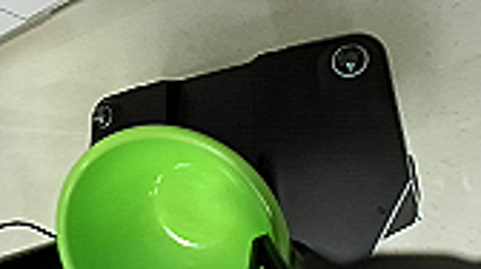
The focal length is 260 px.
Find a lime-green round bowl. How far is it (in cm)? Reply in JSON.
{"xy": [167, 204], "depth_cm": 17.9}
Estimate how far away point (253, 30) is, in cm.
78.9
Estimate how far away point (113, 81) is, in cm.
99.5
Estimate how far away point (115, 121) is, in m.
0.610
